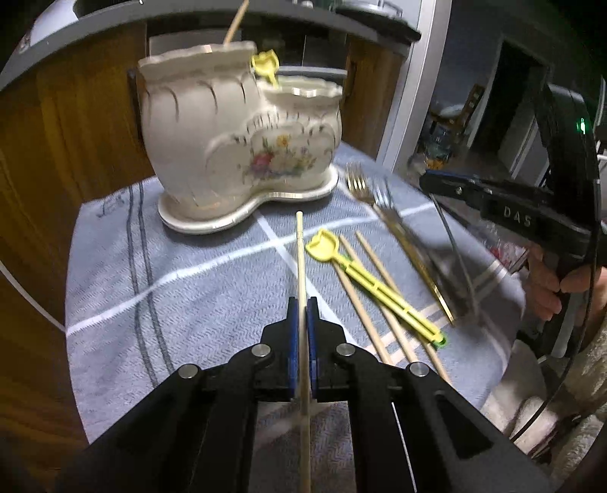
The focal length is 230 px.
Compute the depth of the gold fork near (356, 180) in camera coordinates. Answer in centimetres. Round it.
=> I'd estimate 28 cm.
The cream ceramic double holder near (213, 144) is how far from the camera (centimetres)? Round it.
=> The depth is 13 cm.
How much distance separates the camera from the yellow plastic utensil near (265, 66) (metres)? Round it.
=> Approximately 0.17 m.
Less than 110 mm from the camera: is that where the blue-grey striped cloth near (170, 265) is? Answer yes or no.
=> no
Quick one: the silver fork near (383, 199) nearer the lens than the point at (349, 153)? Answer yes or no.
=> yes
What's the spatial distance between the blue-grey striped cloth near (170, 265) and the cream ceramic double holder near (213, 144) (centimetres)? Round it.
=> ~10 cm
